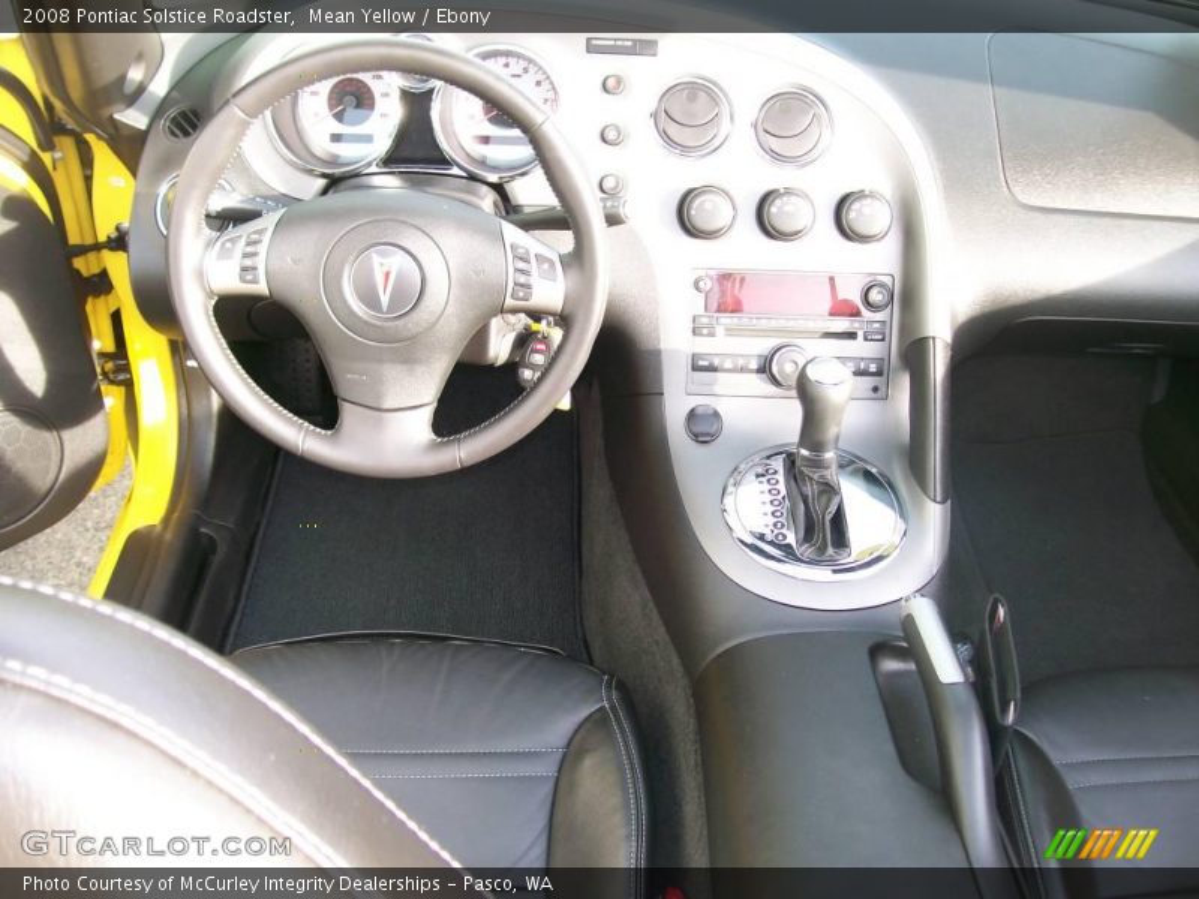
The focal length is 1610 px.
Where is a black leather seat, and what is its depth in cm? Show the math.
Position in the image: (477, 742)
Edges: (240, 652), (645, 814)
Span in the image = sqrt((645 - 240)**2 + (814 - 652)**2) = 436 px
True span ~ 39.7 cm
Depth = focal length * true span / span in the image = 1610 * 39.7 / 436 = 146.6 cm
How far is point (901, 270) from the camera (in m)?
1.61
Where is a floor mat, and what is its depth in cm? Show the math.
Position in the image: (427, 541)
Edges: (248, 580), (577, 511)
Span in the image = sqrt((577 - 248)**2 + (580 - 511)**2) = 336 px
True span ~ 42.5 cm
Depth = focal length * true span / span in the image = 1610 * 42.5 / 336 = 203.6 cm
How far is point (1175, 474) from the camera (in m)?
2.10
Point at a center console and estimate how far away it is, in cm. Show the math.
Position in the image: (784, 300)
Edges: (717, 39), (856, 606)
Span in the image = sqrt((856 - 717)**2 + (606 - 39)**2) = 584 px
True span ~ 58.1 cm
Depth = focal length * true span / span in the image = 1610 * 58.1 / 584 = 160.2 cm
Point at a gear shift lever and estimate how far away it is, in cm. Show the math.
Position in the image: (819, 463)
Edges: (817, 564), (822, 357)
Span in the image = sqrt((822 - 817)**2 + (564 - 357)**2) = 207 px
True span ~ 19.3 cm
Depth = focal length * true span / span in the image = 1610 * 19.3 / 207 = 150.1 cm
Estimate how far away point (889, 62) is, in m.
1.66
